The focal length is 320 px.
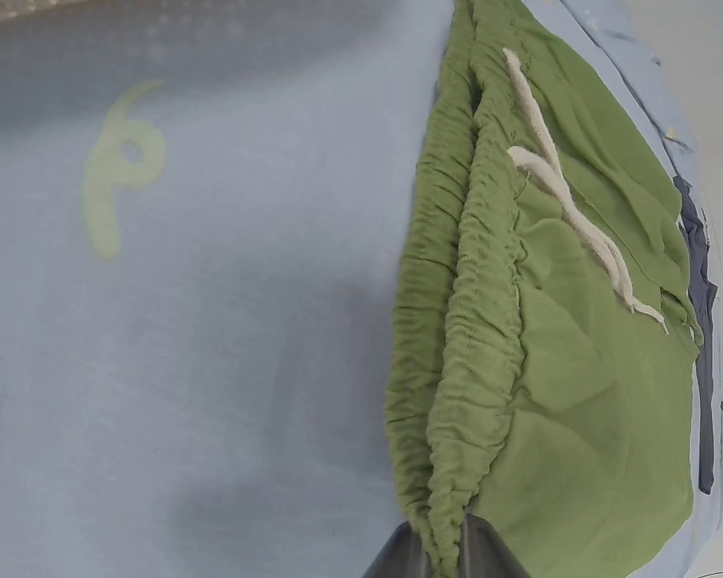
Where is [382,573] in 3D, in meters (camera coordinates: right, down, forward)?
(0.001, 0.063, 0.055)

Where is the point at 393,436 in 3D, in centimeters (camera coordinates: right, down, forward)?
(0.8, 4.2, 8.6)

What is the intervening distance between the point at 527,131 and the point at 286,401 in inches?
5.87

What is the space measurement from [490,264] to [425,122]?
75 mm

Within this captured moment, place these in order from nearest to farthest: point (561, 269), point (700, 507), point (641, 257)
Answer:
point (561, 269) → point (641, 257) → point (700, 507)

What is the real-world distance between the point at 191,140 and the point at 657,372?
333 millimetres

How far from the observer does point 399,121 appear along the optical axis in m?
0.128

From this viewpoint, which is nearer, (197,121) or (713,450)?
(197,121)

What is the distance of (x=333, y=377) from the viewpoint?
92mm

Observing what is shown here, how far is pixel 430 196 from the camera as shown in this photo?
0.373 feet

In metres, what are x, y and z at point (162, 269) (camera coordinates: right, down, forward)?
(-0.050, -0.007, 0.079)

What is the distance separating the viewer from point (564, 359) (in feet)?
0.312

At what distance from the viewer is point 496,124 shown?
0.404ft

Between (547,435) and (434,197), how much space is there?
0.300ft

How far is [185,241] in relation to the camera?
0.083 metres

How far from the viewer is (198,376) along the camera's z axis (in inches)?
3.00

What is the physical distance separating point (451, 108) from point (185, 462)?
15.5cm

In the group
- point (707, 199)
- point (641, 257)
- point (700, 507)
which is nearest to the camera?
point (641, 257)

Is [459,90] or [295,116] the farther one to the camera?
[459,90]

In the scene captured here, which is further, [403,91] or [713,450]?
[713,450]

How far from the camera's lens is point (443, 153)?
4.71 inches

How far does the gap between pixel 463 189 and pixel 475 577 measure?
12.0cm

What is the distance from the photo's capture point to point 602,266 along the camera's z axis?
6.11 inches
